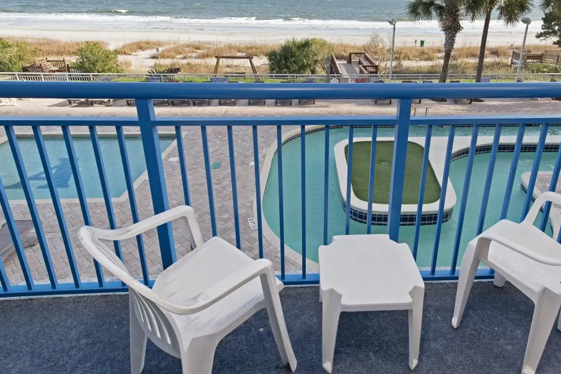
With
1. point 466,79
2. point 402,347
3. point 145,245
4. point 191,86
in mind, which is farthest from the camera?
point 466,79

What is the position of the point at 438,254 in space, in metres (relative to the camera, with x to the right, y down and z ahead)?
(2.90, 1.21, 6.52)

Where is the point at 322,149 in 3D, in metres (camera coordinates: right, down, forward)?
(1.40, -1.22, 11.64)

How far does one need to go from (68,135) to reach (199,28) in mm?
41941

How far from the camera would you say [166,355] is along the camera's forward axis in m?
1.71

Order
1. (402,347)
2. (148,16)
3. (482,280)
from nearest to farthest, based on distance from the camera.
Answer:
(402,347) < (482,280) < (148,16)

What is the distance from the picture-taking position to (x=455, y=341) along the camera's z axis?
1.63 meters

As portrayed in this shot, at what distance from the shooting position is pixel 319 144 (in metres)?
11.3

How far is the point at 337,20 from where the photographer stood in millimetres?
45652

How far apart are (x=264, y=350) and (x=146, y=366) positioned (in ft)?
1.57

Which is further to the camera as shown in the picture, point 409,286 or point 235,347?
point 235,347

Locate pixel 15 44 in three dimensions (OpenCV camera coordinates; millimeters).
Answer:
(-13219, -7321, 20002)

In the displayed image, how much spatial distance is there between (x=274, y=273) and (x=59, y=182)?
9.70m

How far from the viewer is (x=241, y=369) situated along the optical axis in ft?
5.26

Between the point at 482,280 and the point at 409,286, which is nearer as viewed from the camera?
the point at 409,286

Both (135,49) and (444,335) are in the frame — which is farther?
(135,49)

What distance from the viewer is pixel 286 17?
47639mm

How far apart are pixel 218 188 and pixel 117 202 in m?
2.02

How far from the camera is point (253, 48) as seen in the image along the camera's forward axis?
29787 millimetres

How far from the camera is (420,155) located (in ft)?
29.9

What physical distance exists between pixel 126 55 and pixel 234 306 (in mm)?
30773

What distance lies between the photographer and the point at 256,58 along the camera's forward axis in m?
26.5

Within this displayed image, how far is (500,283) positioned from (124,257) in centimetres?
586
